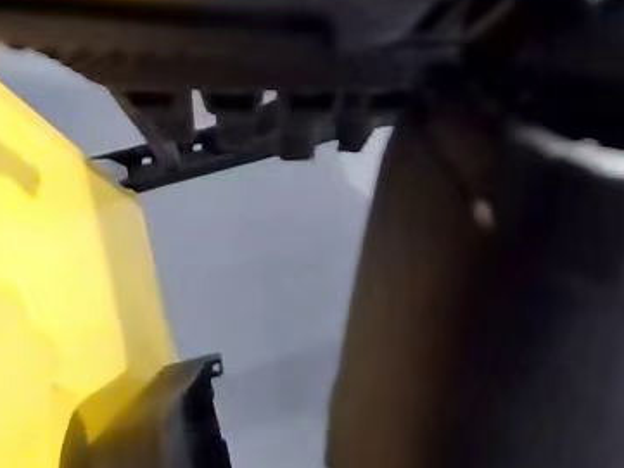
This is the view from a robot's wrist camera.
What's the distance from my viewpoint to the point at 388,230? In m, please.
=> Approximately 0.063m.
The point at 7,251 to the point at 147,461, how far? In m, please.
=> Approximately 0.103m.
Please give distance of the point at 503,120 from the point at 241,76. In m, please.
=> Just about 0.030m.
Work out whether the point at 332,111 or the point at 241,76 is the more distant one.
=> That would be the point at 332,111.
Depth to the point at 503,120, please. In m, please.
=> Depth: 0.048m.
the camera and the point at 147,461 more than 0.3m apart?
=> No
